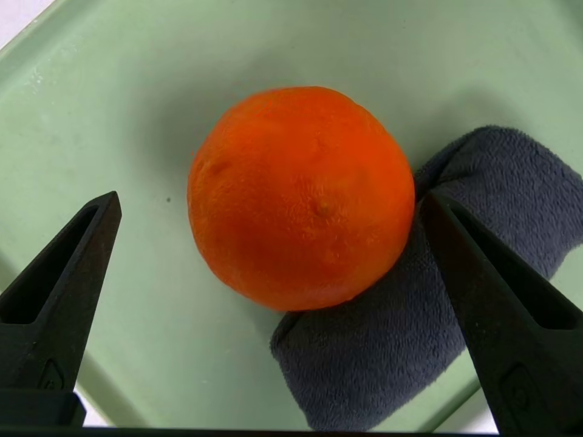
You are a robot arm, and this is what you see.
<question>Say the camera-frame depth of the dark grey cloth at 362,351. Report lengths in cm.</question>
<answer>That's 13.5cm.</answer>
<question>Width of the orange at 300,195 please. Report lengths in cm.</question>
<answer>6.6cm</answer>
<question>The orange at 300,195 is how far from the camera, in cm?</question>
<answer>It's roughly 10.1cm from the lens.</answer>
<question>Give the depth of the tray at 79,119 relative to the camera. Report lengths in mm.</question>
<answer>173mm.</answer>
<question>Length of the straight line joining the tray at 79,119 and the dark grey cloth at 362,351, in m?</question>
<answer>Just about 0.149m.</answer>
